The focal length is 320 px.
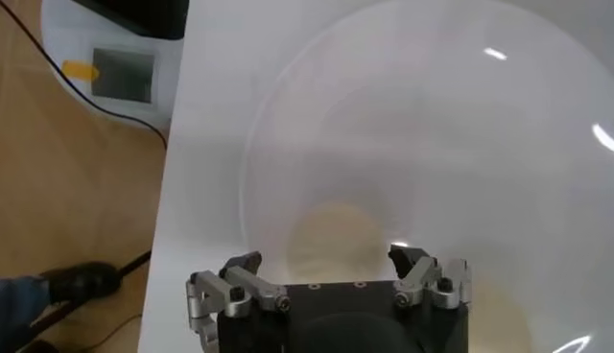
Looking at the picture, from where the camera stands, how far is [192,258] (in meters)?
0.268

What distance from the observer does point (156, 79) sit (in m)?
0.763

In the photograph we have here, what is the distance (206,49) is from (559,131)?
0.304 meters

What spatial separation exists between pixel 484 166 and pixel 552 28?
0.119 meters

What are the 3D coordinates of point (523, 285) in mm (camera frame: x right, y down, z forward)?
(178, 86, 261)

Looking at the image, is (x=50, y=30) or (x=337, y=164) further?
(x=50, y=30)

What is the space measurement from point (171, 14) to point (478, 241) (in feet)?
2.618

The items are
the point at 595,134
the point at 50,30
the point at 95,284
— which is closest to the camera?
the point at 595,134

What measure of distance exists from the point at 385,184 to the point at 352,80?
0.091m

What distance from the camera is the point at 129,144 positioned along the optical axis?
96.8 cm

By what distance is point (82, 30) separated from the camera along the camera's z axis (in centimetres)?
76.3

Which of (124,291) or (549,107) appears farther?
(124,291)

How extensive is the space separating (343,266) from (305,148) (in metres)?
0.102

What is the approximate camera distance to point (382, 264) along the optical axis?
260 millimetres

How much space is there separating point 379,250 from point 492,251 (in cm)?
9.6

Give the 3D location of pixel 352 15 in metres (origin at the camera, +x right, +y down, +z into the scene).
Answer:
(0.035, -0.138, 0.261)

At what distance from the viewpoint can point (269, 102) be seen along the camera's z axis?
26.0 cm

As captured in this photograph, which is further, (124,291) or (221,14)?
(124,291)

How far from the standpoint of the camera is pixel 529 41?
0.821 feet

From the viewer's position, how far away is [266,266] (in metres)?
0.259

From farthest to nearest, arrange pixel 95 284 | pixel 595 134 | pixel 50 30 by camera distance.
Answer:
pixel 95 284, pixel 50 30, pixel 595 134

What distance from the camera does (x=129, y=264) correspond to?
37.57 inches

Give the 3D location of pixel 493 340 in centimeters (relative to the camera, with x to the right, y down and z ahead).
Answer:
(14.6, 12.5, 24.9)
